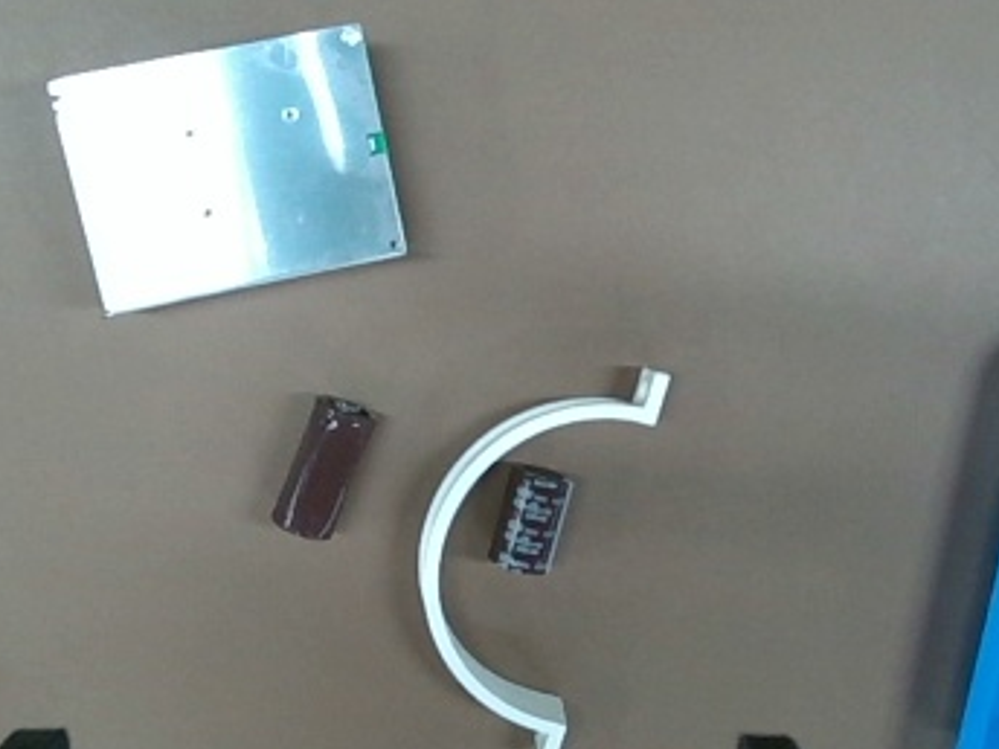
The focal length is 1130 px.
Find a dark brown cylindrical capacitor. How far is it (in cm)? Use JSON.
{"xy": [312, 494], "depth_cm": 51.3}
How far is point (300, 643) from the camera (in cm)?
54.8
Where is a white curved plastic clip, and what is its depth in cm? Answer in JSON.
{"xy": [527, 706], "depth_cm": 54.8}
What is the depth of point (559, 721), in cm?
55.1
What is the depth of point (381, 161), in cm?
47.9
